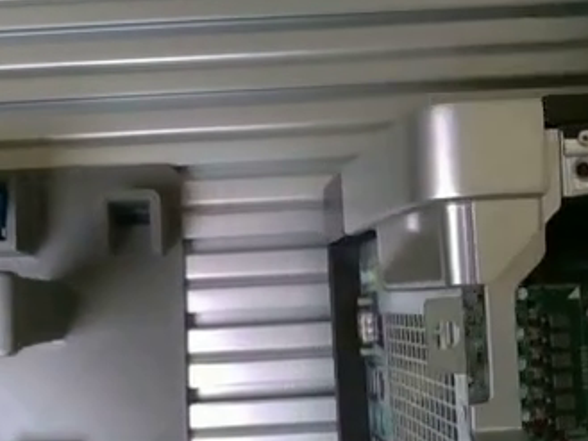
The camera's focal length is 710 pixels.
the point at (445, 284) depth (from camera) - 232mm.
depth of the point at (369, 127) - 397mm.
the point at (369, 127) ↔ the point at (319, 431) distance - 166mm.
the point at (267, 90) vs the point at (449, 300) nearer - The point at (449, 300).
viewer distance to the point at (319, 431) - 372mm.
distance from the point at (267, 90) to the point at (54, 306) - 163mm.
the point at (54, 306) camera range - 331mm.
